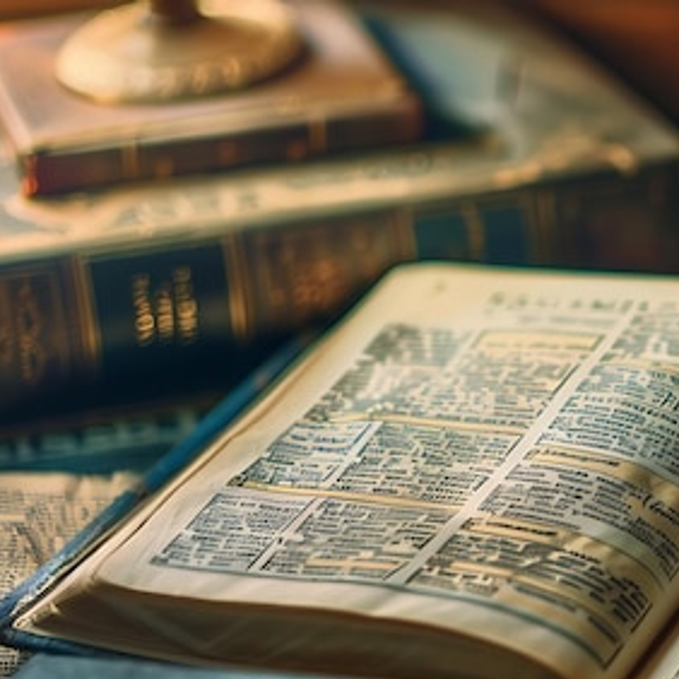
Looking through the camera, the book spine @ (213,150) is about forty-six inches away.
